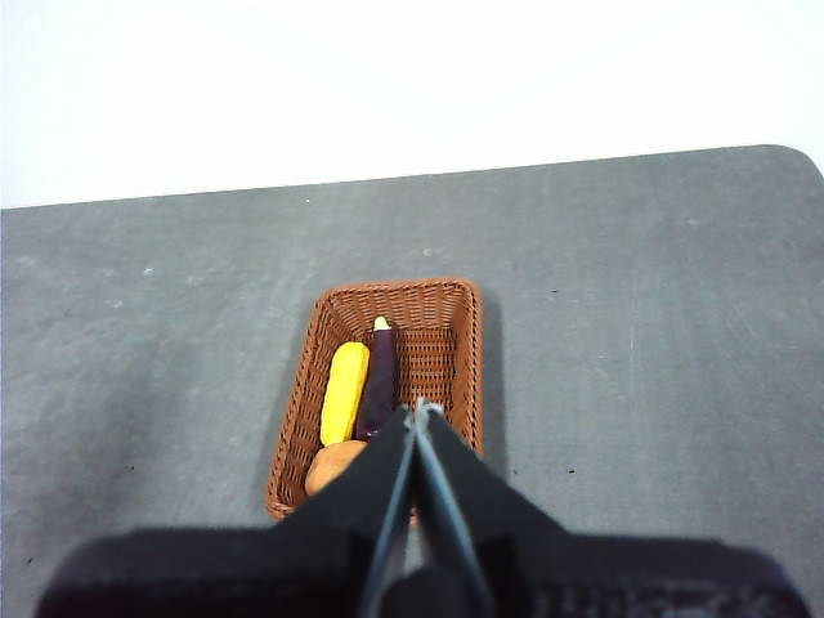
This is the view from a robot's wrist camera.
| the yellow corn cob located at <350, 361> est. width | 4 cm |
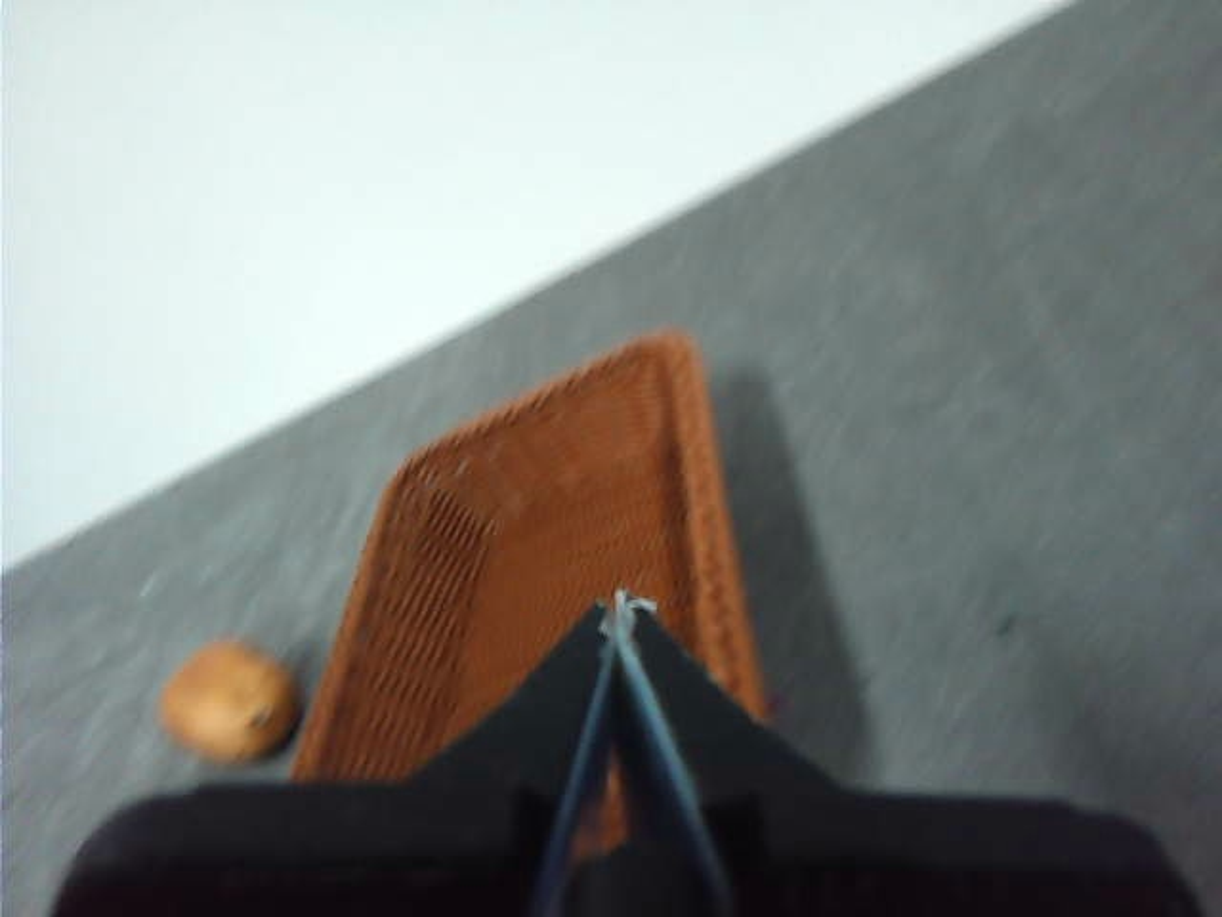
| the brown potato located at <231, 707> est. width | 7 cm |
